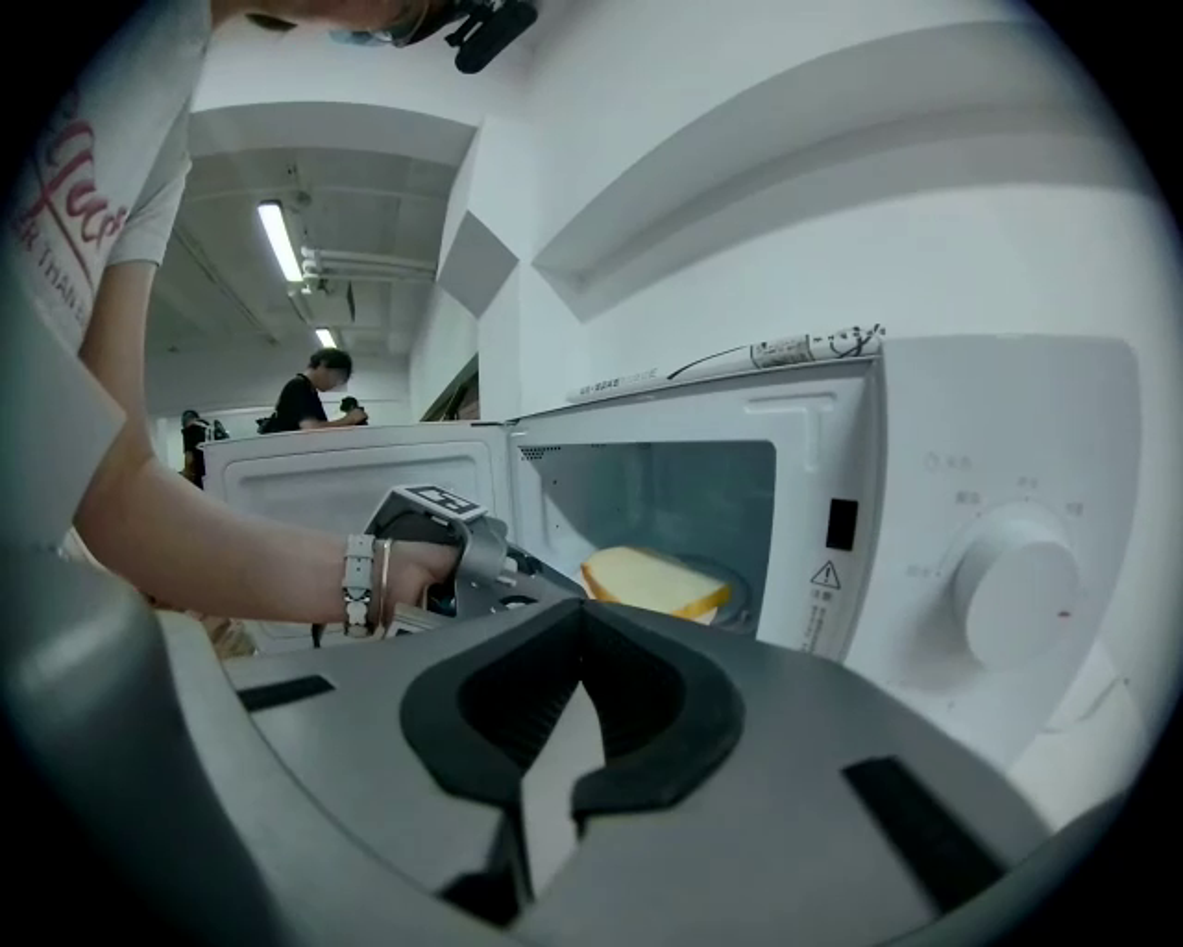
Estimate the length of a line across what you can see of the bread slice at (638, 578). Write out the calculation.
Physical size ≈ 16.0 cm
Endpoints: (580, 566), (729, 599)
Size in the image = √((729 - 580)² + (599 - 566)²) = 153 px
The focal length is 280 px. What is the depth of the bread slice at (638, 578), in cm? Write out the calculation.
Distance = focal length × physical size / size in the image = 280 × 16.0 / 153 = 29.3 cm
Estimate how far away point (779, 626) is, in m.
0.12
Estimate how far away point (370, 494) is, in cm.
25.2
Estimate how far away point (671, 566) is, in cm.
28.8
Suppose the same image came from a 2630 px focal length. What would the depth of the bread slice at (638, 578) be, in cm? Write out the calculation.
Distance = focal length × physical size / size in the image = 2630 × 16.0 / 153 = 275.0 cm
